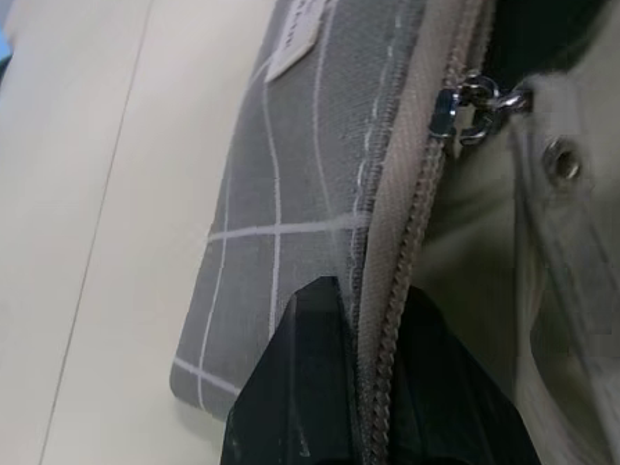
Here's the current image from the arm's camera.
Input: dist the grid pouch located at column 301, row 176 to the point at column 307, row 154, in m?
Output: 0.004 m
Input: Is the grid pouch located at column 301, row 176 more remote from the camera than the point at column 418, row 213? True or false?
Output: true
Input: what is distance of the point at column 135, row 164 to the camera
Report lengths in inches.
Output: 10.3 in
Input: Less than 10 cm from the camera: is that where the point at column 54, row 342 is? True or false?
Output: false
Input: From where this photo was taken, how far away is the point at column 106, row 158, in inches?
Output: 11.3 in
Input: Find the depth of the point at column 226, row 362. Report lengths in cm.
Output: 13.2 cm
